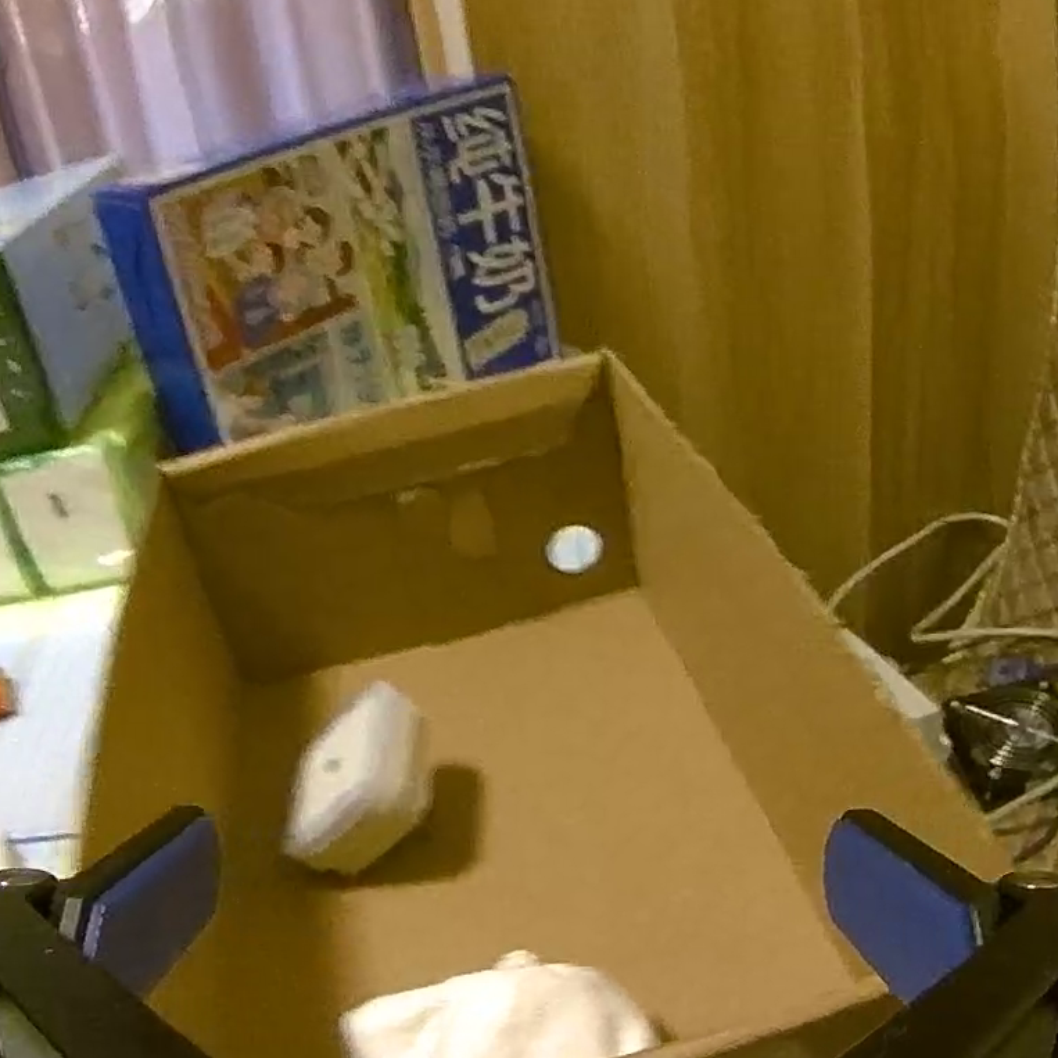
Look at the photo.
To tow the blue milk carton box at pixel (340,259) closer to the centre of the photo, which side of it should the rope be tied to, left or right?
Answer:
Right
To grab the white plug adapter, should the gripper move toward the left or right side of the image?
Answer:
Left
